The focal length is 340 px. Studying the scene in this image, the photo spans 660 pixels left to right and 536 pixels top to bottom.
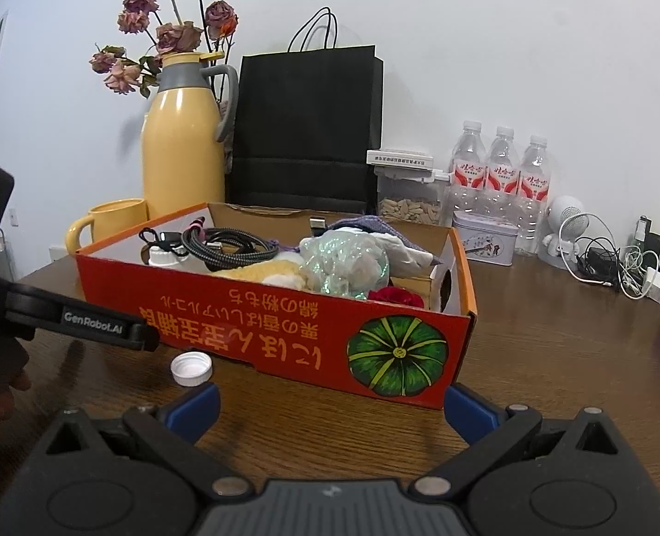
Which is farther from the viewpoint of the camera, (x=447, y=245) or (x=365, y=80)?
(x=365, y=80)

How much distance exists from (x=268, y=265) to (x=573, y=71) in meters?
0.673

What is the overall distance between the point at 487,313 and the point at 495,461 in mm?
314

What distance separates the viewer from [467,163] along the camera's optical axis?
0.547 meters

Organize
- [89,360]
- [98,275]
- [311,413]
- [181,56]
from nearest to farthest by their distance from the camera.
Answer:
[311,413] < [89,360] < [98,275] < [181,56]

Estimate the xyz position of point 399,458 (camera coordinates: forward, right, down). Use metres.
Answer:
(0.164, 0.038, 0.103)

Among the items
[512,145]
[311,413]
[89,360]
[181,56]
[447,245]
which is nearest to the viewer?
[311,413]

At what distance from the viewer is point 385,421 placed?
193mm

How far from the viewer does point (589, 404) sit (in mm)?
198

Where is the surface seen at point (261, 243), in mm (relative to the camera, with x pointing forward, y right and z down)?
(329, -67, -24)

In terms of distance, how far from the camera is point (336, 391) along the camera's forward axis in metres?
0.216

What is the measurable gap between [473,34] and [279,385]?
0.668 metres

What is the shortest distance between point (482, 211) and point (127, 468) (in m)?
0.613

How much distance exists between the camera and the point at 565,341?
0.289m

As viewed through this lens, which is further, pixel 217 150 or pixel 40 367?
pixel 217 150

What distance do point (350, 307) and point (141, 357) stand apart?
0.172 m

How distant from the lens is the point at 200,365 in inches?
8.56

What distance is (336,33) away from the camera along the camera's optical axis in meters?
0.564

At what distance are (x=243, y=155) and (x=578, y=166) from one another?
63.7cm

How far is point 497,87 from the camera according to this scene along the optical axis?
1.713 ft

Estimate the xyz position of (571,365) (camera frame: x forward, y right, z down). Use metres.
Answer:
(0.249, 0.222, 0.083)

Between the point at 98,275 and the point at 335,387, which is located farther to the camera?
the point at 98,275

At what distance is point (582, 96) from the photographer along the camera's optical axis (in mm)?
468
